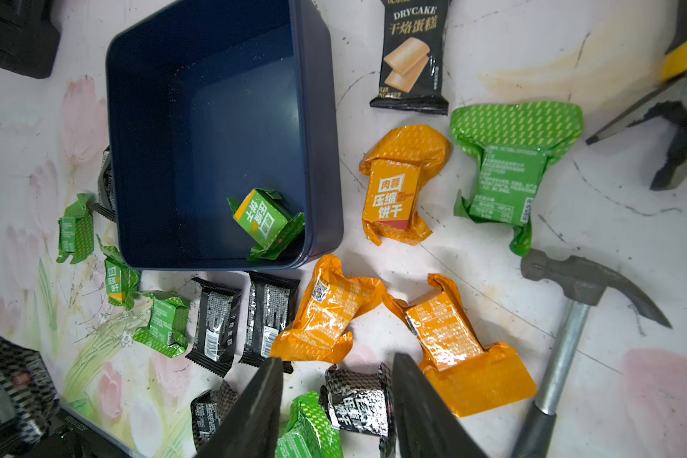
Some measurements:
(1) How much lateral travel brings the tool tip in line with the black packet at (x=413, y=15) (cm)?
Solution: The left/right displacement of the black packet at (x=413, y=15) relative to the tool tip is 5.1 cm to the right.
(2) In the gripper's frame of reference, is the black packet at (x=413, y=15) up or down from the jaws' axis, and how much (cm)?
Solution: The TCP, moving up or down in the gripper's own frame to center on the black packet at (x=413, y=15), needs to go 12.7 cm up.
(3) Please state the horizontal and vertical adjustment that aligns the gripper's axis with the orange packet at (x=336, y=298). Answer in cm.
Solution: In the end effector's frame, pointing the fingers straight at the orange packet at (x=336, y=298) calls for a shift of 0.1 cm to the right and 3.8 cm down.
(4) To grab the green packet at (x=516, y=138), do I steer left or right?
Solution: In this image, the green packet at (x=516, y=138) sits on the gripper's right.
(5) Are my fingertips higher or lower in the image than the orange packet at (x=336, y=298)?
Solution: The fingertips are lower in the image.
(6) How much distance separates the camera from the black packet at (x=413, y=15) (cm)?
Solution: The distance between the lens and the black packet at (x=413, y=15) is 17.1 cm.
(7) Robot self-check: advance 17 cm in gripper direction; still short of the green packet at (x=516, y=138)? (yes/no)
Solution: no
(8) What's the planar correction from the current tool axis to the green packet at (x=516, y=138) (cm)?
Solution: Aligning the claw with the green packet at (x=516, y=138) in the gripper's own frame takes 11.1 cm to the right and 6.1 cm up.
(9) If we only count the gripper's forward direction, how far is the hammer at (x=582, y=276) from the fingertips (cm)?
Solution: For the fingertips to be even with the hammer at (x=582, y=276), the arm must advance 5.4 cm.
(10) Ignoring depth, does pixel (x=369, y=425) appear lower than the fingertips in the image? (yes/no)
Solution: Yes.
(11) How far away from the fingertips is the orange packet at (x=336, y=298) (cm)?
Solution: The orange packet at (x=336, y=298) lies roughly 8.8 cm from the fingertips.
